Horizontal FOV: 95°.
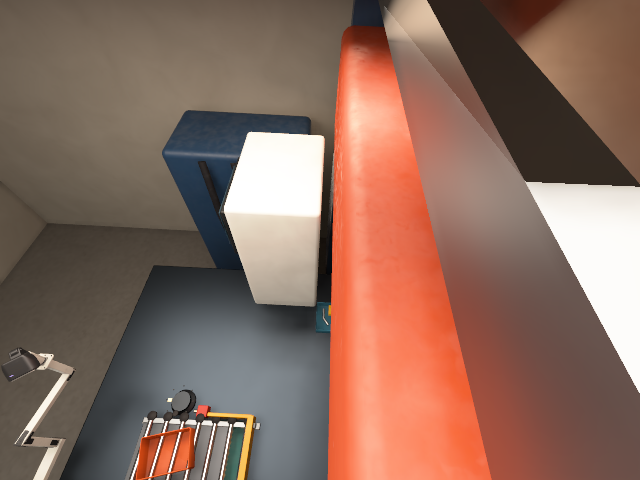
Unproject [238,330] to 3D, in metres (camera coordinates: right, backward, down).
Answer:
(-0.498, -1.803, 0.553)

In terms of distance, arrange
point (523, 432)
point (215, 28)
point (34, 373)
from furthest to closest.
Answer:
point (34, 373) → point (215, 28) → point (523, 432)

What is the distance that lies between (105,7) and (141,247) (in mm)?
2154

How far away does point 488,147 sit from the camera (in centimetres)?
30.7

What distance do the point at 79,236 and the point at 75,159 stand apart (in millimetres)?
1058

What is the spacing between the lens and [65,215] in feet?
10.429

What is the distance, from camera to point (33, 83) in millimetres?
2026

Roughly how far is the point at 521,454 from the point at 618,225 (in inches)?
7.63

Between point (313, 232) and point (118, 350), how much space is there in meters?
1.393

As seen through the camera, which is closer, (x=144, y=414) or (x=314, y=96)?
(x=144, y=414)

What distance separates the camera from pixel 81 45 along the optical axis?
1821 millimetres

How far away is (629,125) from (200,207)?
2.167m

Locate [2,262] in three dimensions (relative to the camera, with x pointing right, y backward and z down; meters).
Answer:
(-3.070, -2.851, 0.218)

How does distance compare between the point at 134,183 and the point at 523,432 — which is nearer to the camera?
the point at 523,432

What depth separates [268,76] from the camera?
75.73 inches

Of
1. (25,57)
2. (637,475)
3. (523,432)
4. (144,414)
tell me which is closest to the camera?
(637,475)

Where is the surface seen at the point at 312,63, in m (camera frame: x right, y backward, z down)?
(-0.047, -1.849, -1.107)

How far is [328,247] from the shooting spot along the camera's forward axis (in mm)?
2262

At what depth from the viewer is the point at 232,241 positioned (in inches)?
59.03

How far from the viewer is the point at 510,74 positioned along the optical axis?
36.6 cm

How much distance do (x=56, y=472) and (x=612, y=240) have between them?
316.1cm

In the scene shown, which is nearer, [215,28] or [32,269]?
[215,28]

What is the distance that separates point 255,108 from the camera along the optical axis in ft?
6.907
